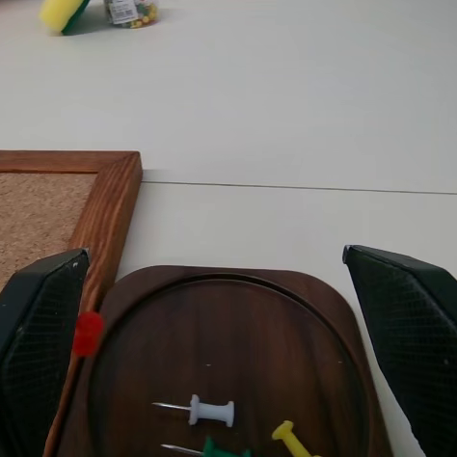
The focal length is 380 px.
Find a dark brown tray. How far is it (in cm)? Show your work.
Location: (264, 340)
Opposite edges: (88, 361), (366, 361)
Span in pixels = 366 - 88 = 278 px
True span ≈ 8.9 cm
Distance from the camera = focal length · true span / span in pixels = 380 · 8.9 / 278 = 12.2 cm
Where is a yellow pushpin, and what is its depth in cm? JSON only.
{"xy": [283, 433], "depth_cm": 10.5}
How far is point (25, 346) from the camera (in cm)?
6.2
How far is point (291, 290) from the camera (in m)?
0.139
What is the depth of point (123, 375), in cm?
12.0
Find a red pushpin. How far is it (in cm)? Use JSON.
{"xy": [89, 327], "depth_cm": 12.1}
